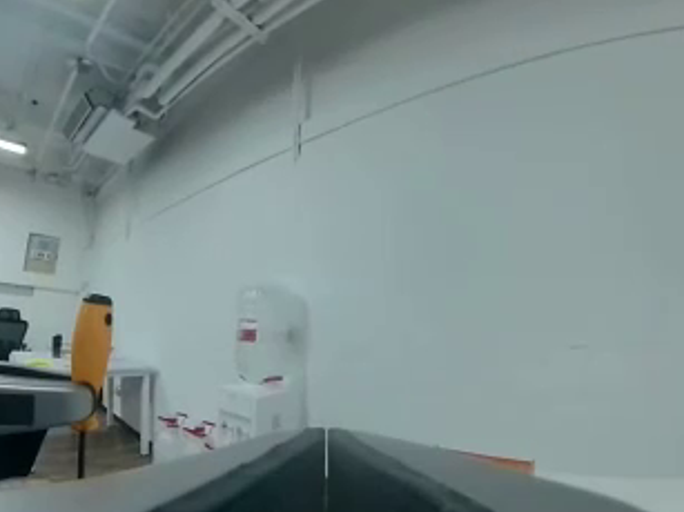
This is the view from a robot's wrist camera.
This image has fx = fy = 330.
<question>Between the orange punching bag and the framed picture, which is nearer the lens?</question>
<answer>the orange punching bag</answer>
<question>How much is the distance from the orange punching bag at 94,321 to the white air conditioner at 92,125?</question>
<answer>340.7cm</answer>
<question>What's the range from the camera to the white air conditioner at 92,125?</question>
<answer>258.2cm</answer>
